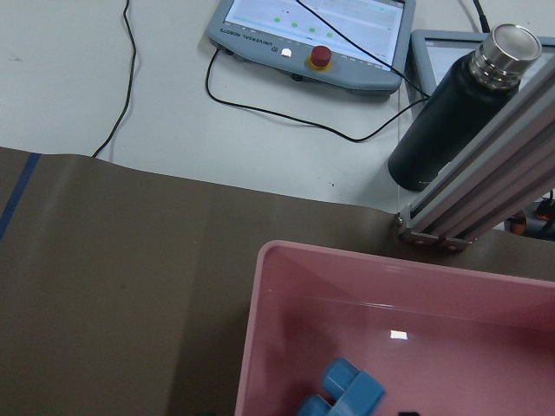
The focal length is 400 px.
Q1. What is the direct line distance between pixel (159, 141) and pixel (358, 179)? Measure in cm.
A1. 27.6 cm

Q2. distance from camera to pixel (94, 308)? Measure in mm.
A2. 344 mm

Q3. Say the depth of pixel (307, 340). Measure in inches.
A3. 13.8 in

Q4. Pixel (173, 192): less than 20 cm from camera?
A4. no

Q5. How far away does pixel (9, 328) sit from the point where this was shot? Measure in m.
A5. 0.330 m

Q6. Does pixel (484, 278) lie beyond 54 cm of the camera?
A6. no

